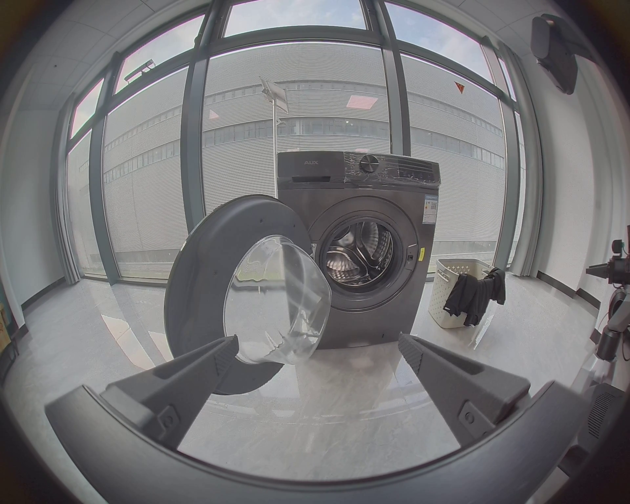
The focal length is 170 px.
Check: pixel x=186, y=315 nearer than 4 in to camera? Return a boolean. false
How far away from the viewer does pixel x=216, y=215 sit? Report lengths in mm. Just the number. 229
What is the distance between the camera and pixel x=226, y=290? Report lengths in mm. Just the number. 242
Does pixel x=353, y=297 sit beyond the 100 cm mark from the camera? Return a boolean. false
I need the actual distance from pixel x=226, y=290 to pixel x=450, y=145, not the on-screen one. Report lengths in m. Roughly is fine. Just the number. 1.74
